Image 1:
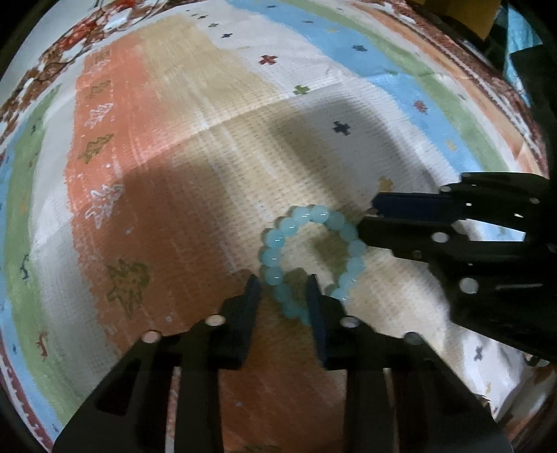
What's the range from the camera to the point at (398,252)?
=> 90mm
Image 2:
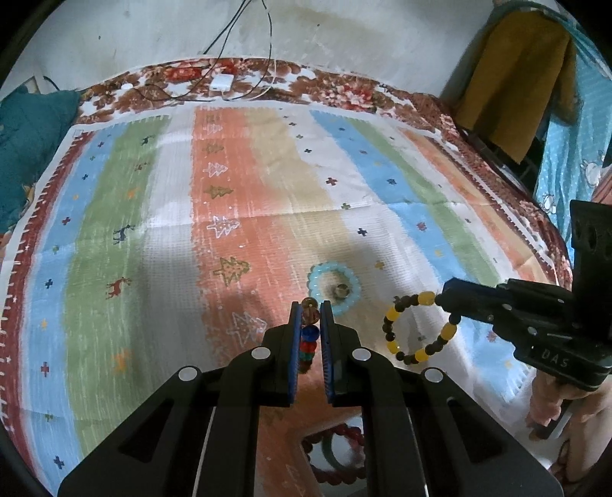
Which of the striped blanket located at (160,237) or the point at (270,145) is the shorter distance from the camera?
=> the striped blanket located at (160,237)
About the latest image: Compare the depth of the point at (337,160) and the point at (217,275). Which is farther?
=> the point at (337,160)
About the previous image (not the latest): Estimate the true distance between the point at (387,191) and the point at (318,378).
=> 139mm
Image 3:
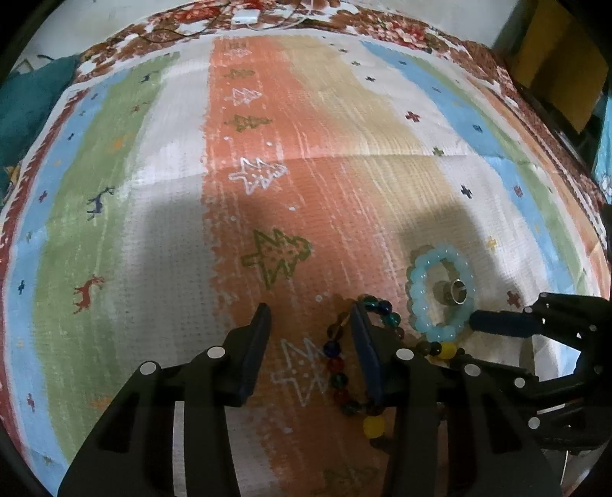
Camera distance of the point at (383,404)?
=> 63mm
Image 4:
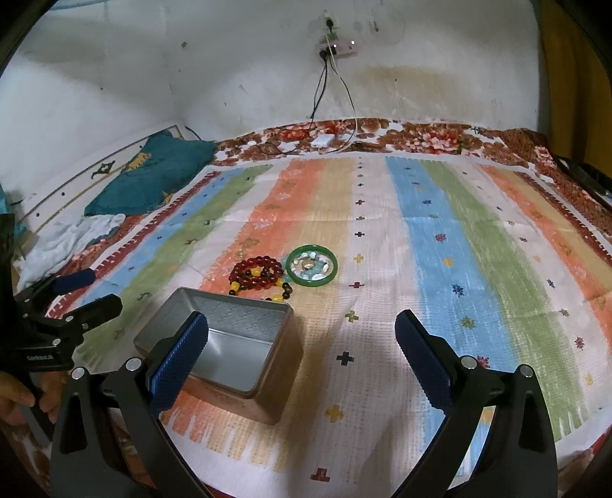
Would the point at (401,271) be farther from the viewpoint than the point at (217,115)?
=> no
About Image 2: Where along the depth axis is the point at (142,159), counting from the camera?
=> 328mm
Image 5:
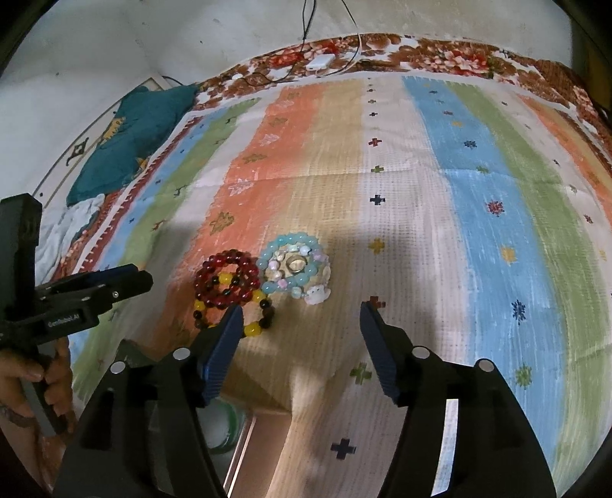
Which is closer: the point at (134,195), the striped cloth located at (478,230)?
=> the striped cloth located at (478,230)
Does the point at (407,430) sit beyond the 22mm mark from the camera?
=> yes
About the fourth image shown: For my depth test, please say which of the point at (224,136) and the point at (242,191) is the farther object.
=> the point at (224,136)
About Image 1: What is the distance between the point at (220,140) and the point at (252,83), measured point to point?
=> 75mm
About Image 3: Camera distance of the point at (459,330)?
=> 137mm
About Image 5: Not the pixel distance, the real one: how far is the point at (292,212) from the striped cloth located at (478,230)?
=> 207mm
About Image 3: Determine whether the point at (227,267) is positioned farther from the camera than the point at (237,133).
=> no
